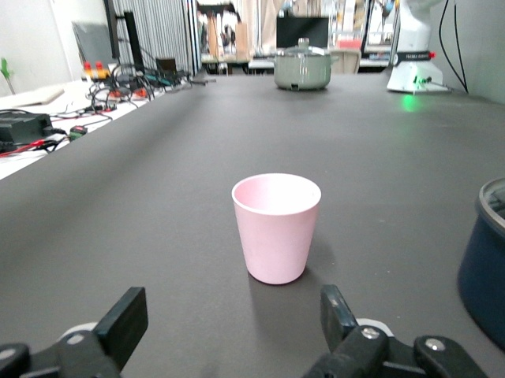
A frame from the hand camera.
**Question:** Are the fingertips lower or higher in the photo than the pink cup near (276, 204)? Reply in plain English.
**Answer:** The fingertips are lower in the photo.

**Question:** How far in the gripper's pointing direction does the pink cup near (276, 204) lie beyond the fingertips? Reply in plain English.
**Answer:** 13.8cm forward.

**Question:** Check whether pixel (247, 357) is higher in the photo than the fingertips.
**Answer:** No.

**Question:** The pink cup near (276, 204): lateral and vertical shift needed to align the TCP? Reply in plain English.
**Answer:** Move the gripper 3.1cm right and 3.8cm up.

